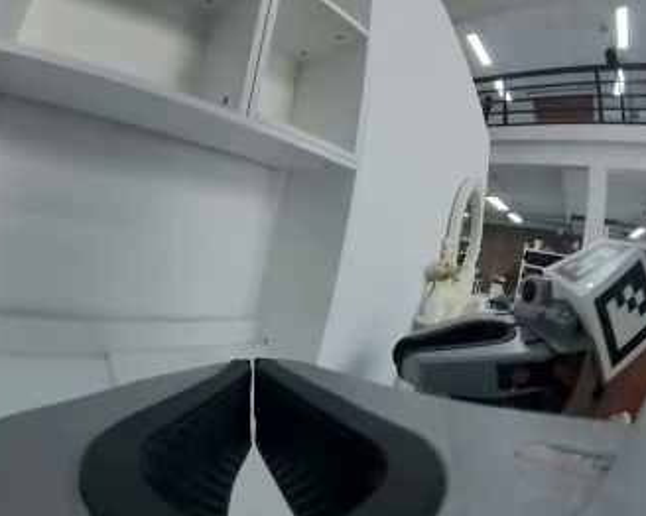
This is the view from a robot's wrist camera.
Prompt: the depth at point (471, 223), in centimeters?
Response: 219.6 cm

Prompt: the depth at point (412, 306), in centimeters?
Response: 162.7 cm

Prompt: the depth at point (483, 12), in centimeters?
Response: 379.4 cm

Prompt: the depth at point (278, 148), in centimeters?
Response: 55.1 cm

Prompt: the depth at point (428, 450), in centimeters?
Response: 6.0 cm

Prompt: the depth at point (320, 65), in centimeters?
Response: 69.0 cm

